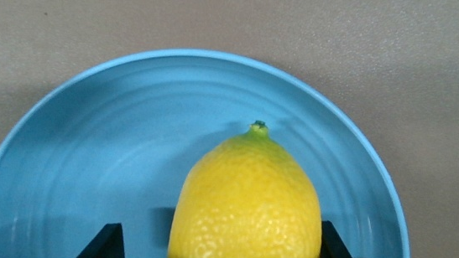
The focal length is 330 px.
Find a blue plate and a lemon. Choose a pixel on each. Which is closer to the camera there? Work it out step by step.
Blue plate: at (103, 152), depth ~ 15.7 cm
Lemon: at (245, 241), depth ~ 10.3 cm
Depths: 10.3 < 15.7
Closer: lemon
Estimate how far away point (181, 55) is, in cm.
13.6
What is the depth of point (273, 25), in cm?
16.1
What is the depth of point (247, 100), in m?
0.149
